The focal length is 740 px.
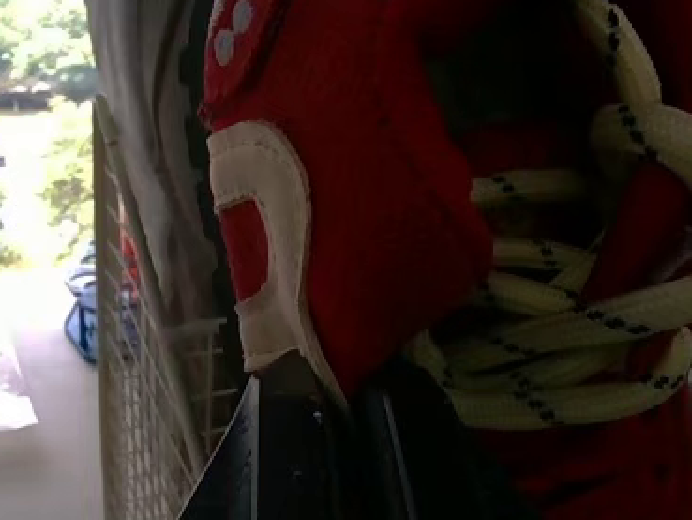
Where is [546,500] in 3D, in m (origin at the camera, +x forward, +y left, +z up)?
(0.093, -0.025, -0.030)

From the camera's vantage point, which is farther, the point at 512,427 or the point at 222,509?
the point at 512,427

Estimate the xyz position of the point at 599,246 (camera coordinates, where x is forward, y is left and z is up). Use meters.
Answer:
(0.091, -0.030, 0.001)

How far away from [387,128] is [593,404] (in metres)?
0.041

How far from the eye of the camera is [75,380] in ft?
1.562

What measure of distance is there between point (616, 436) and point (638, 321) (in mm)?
17

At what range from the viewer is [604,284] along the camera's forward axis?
8.9 centimetres

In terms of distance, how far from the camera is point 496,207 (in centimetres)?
9.4

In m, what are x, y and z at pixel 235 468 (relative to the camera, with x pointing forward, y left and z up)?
(0.067, 0.010, -0.020)

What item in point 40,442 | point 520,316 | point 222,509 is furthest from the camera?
point 40,442

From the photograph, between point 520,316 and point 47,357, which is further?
point 47,357

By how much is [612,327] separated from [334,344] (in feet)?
0.104

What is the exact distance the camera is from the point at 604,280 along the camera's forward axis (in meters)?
0.090

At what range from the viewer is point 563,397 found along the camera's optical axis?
0.293 ft

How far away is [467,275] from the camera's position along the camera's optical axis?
0.076 meters

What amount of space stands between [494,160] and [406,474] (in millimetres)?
44

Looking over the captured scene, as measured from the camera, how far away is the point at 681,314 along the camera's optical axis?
3.39 inches

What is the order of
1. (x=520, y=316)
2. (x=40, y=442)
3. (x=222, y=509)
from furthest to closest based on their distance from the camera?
(x=40, y=442), (x=520, y=316), (x=222, y=509)

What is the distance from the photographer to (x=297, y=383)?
0.256ft

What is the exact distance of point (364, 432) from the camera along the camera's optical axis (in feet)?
0.241
